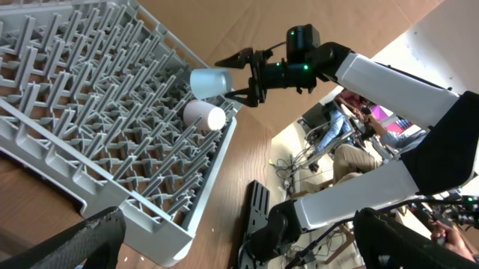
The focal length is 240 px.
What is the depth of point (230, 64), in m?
0.514
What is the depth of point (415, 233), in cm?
7.0
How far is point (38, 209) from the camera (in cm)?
32.3
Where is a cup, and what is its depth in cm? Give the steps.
Location: (210, 81)
Endpoints: (190, 84), (232, 84)
Size in the image = 232 - 190 = 42 px
Actual size: about 9.8 cm
Depth = focal length * actual size / size in the image = 240 * 9.8 / 42 = 56.0 cm
